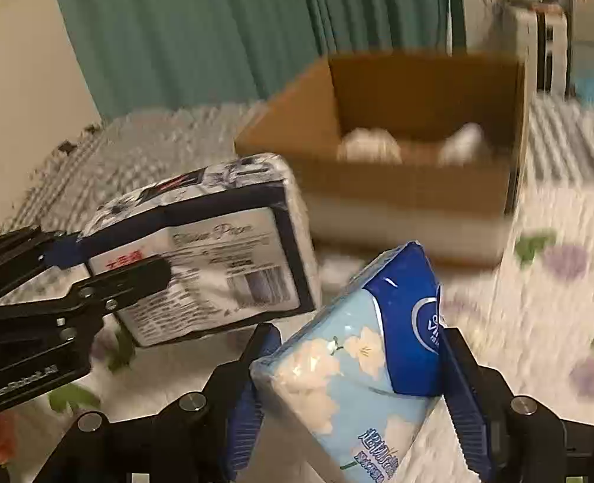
The open cardboard box @ column 418, row 191 sits 221 millimeters from the camera.
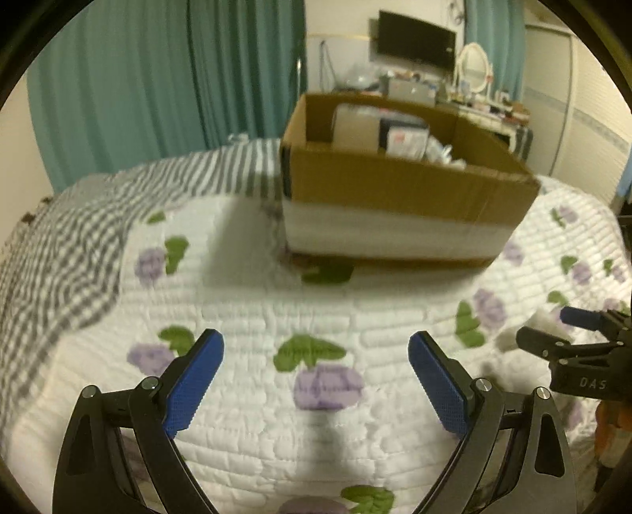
Point column 404, row 128 sits 175 millimeters from the camera.
